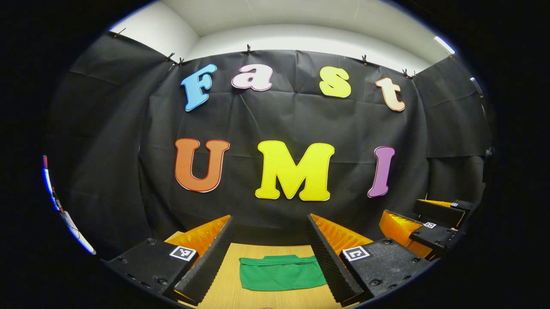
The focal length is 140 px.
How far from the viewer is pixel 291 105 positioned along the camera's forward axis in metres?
0.502

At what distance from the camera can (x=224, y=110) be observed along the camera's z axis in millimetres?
498

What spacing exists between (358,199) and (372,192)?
8.5 cm

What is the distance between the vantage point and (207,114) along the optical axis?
49.6cm

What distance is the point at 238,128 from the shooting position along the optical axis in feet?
1.653

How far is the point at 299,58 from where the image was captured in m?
0.491

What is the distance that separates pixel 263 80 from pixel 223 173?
45.6 cm

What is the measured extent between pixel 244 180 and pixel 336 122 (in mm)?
454

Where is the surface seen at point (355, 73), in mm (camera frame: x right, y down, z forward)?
(436, -499, 502)

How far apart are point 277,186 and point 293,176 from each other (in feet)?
0.243

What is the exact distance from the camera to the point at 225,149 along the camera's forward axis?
499 mm

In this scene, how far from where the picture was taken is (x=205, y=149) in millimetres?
499

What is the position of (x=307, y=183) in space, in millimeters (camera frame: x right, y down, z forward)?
(128, 119, 506)

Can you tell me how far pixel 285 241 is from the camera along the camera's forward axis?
20.35 inches

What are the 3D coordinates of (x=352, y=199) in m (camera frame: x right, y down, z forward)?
(0.353, 0.216, 0.513)

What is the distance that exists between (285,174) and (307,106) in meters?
0.316

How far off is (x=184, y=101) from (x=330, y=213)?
2.857 ft

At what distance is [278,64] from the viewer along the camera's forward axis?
0.490m
